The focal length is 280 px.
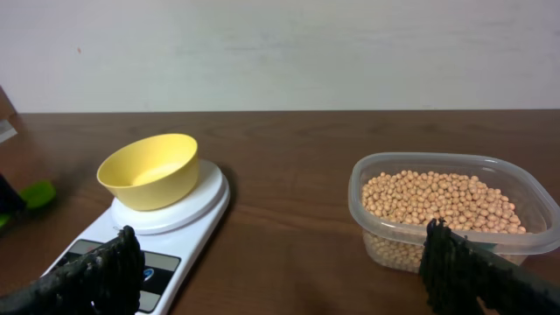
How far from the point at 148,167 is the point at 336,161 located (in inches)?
10.60

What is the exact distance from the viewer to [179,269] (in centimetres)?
27.0

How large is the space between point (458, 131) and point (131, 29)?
677 millimetres

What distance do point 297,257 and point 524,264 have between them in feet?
0.674

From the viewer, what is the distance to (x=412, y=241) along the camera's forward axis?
8.71 inches

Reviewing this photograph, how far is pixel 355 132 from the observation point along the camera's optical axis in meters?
0.502

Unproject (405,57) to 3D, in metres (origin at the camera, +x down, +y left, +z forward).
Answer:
(-0.178, -0.230, 0.507)

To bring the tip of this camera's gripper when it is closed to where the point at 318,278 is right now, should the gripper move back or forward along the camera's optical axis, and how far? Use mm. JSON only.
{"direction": "forward", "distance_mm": 175}

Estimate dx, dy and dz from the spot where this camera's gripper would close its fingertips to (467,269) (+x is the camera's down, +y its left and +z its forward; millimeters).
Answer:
(-6, -49, -23)

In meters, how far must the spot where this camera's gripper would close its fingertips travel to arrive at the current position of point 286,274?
0.202

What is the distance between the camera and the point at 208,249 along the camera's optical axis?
1.047ft

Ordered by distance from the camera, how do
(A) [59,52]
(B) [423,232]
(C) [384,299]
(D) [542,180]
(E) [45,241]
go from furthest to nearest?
(A) [59,52], (E) [45,241], (D) [542,180], (C) [384,299], (B) [423,232]

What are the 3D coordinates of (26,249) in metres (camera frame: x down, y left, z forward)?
(0.120, 0.320, 0.359)

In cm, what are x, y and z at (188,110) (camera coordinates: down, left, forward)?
(-11.1, 21.8, 69.5)

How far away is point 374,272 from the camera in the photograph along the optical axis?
0.875 feet

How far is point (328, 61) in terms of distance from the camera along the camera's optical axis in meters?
0.546

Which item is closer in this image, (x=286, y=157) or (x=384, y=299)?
(x=384, y=299)

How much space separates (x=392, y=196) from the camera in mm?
273

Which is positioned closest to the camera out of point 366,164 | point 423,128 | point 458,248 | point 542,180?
point 458,248

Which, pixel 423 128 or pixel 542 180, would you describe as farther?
pixel 423 128

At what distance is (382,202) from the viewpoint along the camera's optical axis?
0.874ft

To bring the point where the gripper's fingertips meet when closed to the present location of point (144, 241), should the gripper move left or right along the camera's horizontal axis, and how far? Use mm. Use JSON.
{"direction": "left", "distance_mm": 143}

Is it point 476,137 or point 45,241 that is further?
point 476,137

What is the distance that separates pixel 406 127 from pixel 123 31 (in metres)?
0.623

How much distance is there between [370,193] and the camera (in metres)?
0.278

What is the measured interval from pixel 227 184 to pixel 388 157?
0.666 ft

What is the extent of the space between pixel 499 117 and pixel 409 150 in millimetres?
190
